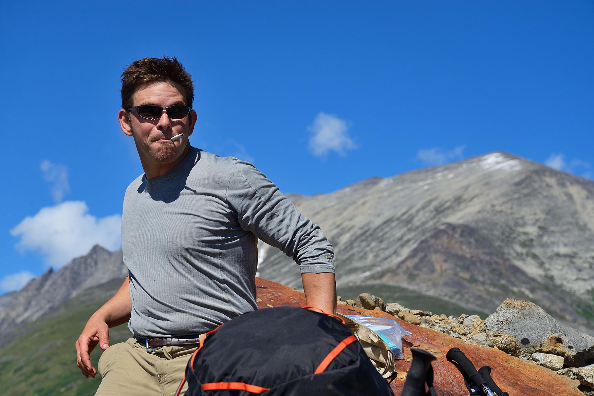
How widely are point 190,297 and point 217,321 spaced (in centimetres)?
17

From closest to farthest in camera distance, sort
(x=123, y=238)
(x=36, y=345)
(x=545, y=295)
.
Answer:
(x=123, y=238)
(x=545, y=295)
(x=36, y=345)

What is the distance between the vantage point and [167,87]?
289cm

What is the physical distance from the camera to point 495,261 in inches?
1508

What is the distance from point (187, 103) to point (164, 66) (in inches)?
9.7

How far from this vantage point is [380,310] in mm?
5859

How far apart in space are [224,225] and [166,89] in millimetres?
858

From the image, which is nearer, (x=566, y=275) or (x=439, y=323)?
(x=439, y=323)

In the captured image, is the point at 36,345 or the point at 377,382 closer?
the point at 377,382

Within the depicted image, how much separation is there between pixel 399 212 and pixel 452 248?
1018 inches

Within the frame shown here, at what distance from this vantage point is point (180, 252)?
8.55ft

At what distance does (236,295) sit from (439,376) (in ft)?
6.22

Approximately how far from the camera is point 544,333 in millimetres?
5375

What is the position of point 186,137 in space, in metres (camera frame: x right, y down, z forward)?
(-0.61, -0.34, 2.89)

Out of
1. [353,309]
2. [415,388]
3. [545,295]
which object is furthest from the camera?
[545,295]

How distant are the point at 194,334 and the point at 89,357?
0.80m

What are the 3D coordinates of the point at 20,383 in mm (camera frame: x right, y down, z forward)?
(-22164, 14889, 41938)

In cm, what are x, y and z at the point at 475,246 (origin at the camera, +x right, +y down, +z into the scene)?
(1353, 367, 3962)

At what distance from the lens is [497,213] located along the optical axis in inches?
1891

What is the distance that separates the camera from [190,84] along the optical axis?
300 centimetres

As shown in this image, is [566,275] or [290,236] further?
[566,275]

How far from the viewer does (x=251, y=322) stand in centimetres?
194

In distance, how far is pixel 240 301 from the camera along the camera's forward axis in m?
2.63
